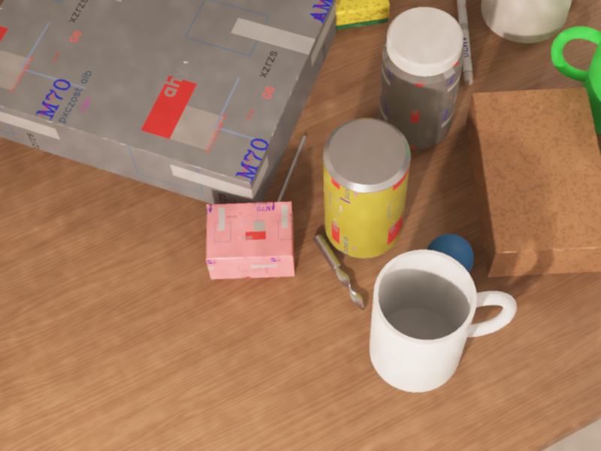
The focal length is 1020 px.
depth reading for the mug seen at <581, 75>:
906 millimetres
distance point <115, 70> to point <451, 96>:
291 millimetres
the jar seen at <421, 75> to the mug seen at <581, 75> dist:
184 millimetres
